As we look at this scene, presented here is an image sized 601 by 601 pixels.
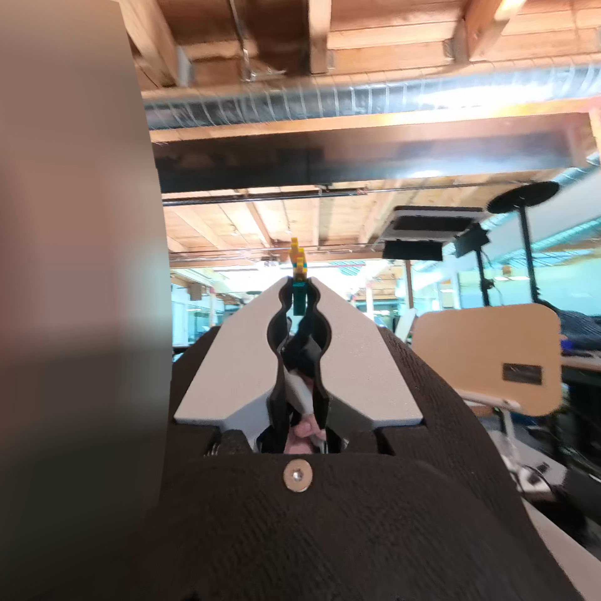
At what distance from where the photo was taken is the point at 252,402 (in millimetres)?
68

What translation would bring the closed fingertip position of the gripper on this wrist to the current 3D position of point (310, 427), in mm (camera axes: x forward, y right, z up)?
(58, 9, -120)

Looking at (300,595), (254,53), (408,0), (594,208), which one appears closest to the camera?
(300,595)

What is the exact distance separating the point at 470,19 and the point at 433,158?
93.6 cm

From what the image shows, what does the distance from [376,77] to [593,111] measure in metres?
2.079

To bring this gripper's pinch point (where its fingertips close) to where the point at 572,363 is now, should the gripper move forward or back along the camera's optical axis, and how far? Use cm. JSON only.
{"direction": "forward", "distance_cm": 147.3}

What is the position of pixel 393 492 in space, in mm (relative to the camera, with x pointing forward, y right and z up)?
(48, 18, -36)

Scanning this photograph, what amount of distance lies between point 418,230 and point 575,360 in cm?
180.3

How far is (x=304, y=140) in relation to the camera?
2375mm

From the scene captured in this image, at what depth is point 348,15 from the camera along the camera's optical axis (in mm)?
1977

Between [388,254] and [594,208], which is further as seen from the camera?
[594,208]

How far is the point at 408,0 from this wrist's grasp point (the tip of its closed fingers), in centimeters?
296.8

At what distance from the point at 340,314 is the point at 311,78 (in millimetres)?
2349

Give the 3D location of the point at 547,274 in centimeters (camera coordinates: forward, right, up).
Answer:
(436.3, 426.6, 44.1)

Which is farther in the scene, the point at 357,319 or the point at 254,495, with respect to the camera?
the point at 357,319

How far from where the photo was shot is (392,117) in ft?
7.226

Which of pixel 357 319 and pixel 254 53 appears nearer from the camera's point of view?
pixel 357 319

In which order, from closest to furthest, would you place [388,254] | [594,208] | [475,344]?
[475,344]
[388,254]
[594,208]

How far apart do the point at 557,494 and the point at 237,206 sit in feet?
17.145

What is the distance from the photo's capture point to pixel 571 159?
231.9 centimetres

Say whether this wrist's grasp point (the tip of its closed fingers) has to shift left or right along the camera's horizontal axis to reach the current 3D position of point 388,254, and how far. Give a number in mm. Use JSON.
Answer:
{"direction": "right", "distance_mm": 341}

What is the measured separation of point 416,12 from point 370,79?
825mm

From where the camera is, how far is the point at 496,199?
6.040 feet

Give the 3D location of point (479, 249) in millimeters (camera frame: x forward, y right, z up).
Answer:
(820, 581, 166)

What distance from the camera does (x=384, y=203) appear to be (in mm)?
4484

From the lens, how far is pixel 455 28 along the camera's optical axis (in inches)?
82.29

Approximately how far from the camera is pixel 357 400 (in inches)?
2.70
